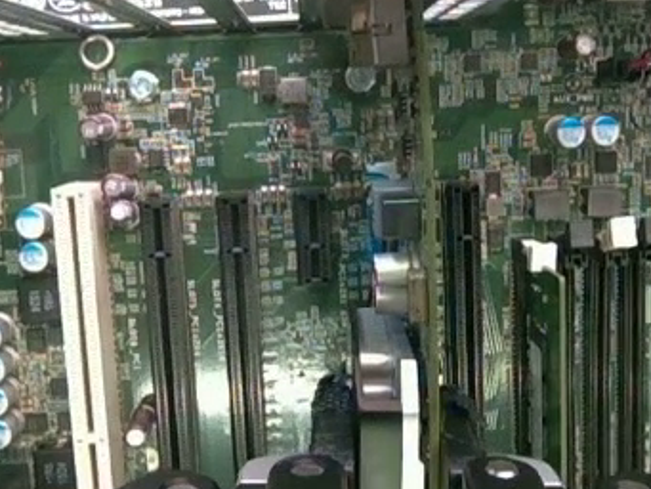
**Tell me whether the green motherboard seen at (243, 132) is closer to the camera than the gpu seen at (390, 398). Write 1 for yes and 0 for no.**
0

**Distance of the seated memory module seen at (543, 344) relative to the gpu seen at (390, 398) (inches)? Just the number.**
3.1

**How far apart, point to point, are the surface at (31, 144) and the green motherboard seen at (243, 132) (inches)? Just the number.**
2.2

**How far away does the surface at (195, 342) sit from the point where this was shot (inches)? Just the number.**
8.4

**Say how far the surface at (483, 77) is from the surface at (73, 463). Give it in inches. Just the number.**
6.2

